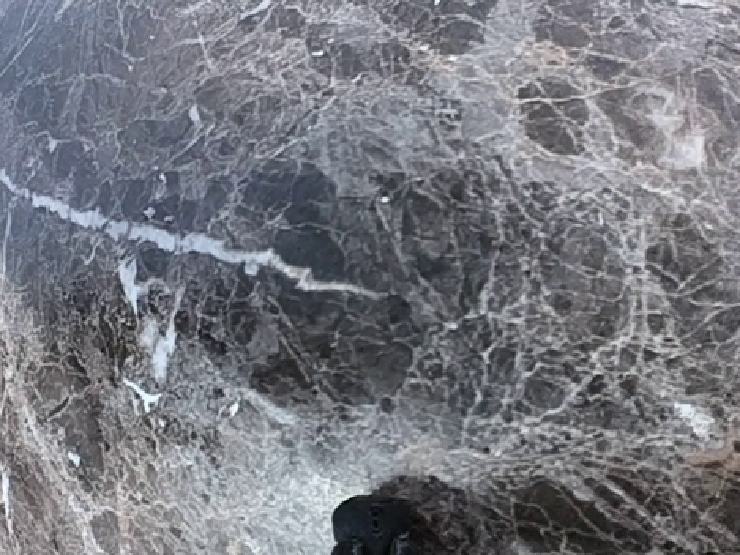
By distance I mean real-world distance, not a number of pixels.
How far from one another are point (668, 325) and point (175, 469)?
0.127m

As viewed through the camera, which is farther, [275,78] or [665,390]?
[275,78]

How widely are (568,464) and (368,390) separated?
45mm

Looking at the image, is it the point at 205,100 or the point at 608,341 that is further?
the point at 205,100

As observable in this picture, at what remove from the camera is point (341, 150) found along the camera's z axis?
0.426ft

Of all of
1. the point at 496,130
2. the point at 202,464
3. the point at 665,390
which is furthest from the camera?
the point at 202,464

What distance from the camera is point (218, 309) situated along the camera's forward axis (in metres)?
0.139

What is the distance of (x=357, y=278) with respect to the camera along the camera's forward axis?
122 mm

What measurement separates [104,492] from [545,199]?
0.155 metres

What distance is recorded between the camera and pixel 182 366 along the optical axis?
0.142 meters

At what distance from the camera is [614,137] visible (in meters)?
0.100

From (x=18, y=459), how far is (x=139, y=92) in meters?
0.153

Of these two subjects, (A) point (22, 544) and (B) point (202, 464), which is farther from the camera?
(A) point (22, 544)

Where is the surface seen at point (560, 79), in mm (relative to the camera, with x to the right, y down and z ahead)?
(41, -43, 107)

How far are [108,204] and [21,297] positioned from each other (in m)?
0.068

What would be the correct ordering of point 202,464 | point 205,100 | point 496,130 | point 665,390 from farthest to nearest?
1. point 205,100
2. point 202,464
3. point 496,130
4. point 665,390

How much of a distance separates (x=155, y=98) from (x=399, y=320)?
4.78 inches

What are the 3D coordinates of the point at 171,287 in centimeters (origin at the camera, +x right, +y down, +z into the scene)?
(-5.7, 0.3, 14.9)

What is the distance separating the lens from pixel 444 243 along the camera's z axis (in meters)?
0.113

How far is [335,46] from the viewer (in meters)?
0.137

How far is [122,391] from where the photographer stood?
0.500 feet

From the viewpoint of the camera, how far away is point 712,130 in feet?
0.297

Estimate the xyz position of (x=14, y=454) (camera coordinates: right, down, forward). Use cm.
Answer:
(-14.6, 7.2, 18.1)
